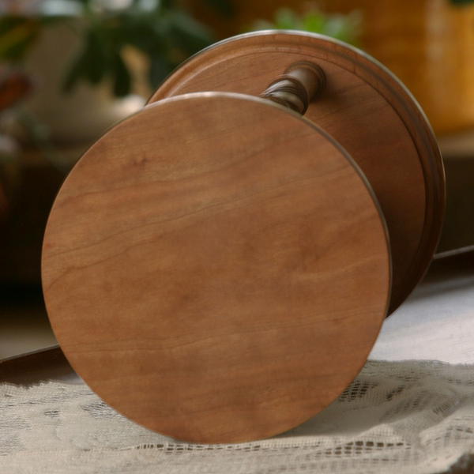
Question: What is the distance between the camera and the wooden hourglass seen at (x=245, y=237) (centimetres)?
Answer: 31.9 centimetres

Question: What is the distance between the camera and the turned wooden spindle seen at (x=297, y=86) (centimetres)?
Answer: 35.3 centimetres

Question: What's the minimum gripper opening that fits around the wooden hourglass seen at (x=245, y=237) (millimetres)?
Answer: 110 millimetres

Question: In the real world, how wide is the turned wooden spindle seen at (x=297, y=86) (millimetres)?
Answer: 16 millimetres

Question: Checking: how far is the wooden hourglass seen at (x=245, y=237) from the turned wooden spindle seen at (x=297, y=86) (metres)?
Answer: 0.066 metres

